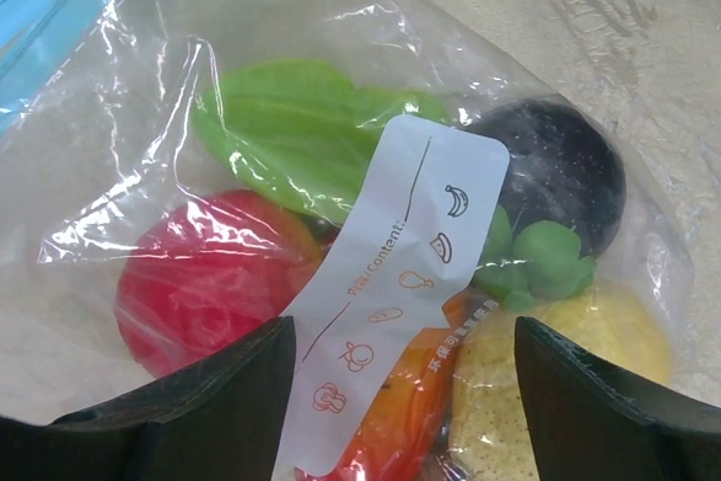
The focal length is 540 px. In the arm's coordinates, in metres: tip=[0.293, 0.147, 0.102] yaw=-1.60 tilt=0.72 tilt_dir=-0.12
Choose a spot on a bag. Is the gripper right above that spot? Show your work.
Bag: at (220, 143)
Spot straight below the gripper: (402, 319)
Error right in the picture ≈ -0.060 m
Error up in the picture ≈ 0.053 m
Picture right, in the arm's axes = (cos(yaw), sin(yaw)) = (cos(-1.60), sin(-1.60)) = (-0.029, -1.000)
Picture up, in the arm's axes = (-sin(yaw), cos(yaw)) = (1.000, -0.029)
Move = error right × picture right + error up × picture up = -0.060 × (-0.029, -1.000) + 0.053 × (1.000, -0.029) = (0.055, 0.058) m
Target = tip + move = (0.293, 0.147) + (0.055, 0.058) = (0.348, 0.205) m
Distance to move = √(0.055² + 0.058²) = 0.080 m
Lined up (within 0.02 m)? 0.080 ≥ 0.02, so no
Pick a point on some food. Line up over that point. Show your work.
Food: at (220, 266)
Spot straight below the gripper: (402, 319)
Error right in the picture ≈ -0.056 m
Error up in the picture ≈ 0.012 m
Picture right, in the arm's axes = (cos(yaw), sin(yaw)) = (cos(-1.60), sin(-1.60)) = (-0.029, -1.000)
Picture up, in the arm's axes = (-sin(yaw), cos(yaw)) = (1.000, -0.029)
Move = error right × picture right + error up × picture up = -0.056 × (-0.029, -1.000) + 0.012 × (1.000, -0.029) = (0.014, 0.056) m
Target = tip + move = (0.293, 0.147) + (0.014, 0.056) = (0.307, 0.203) m
Distance to move = √(0.014² + 0.056²) = 0.058 m
Lined up to begin with (within 0.02 m)? 0.058 ≥ 0.02, so no
